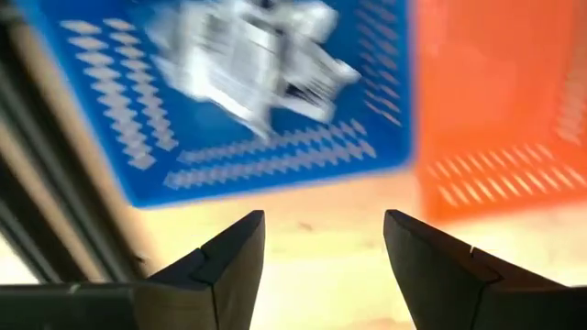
Looking at this image, is the gripper to the left of the orange bin at (502, 47)?
Yes.
Along the horizontal axis of the image, is the orange bin at (502, 47) left or right of the blue bin at (186, 156)?
right
Compared to the blue bin at (186, 156), which way vertically is the orange bin at (502, 47) in the image, down or up?
up
Picture the gripper moving 18cm forward the way it points: would its fingertips end up short of the blue bin at (186, 156)?
No.
